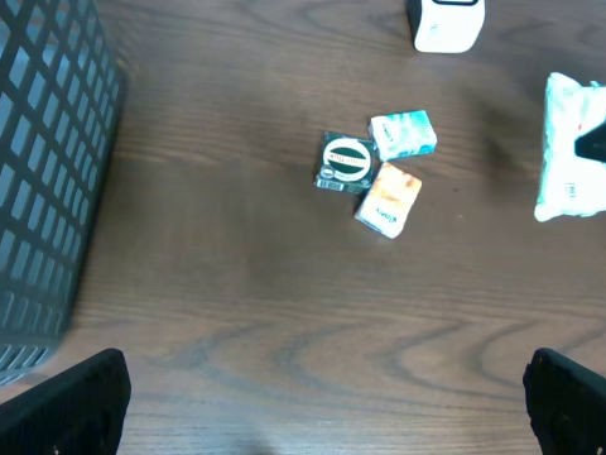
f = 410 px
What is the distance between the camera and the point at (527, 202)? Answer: around 506 mm
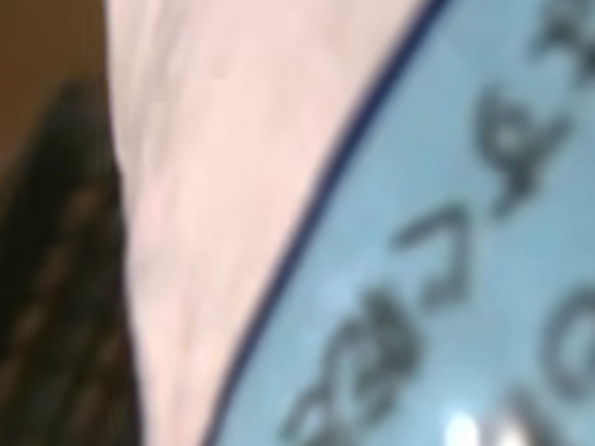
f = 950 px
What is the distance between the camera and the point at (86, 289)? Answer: around 582 mm
